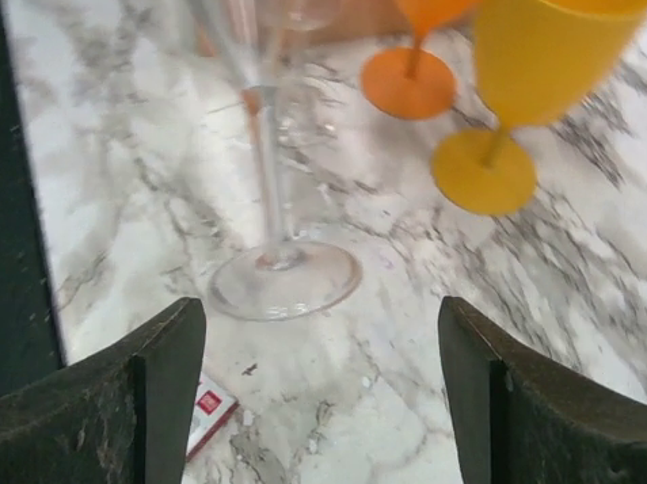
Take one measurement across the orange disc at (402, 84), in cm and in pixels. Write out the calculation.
Physical size ≈ 7.3 cm
Edge pixels: (361, 84), (455, 84)
Size in the image = 455 − 361 = 94 px
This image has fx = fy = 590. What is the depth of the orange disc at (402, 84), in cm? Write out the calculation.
Distance from the camera = focal length × physical size ÷ size in the image = 590 × 7.3 ÷ 94 = 45.8 cm
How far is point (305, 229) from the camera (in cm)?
38.0
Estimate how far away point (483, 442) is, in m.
0.102
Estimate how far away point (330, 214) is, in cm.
38.7
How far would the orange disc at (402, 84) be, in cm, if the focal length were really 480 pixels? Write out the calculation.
Distance from the camera = focal length × physical size ÷ size in the image = 480 × 7.3 ÷ 94 = 37.3 cm
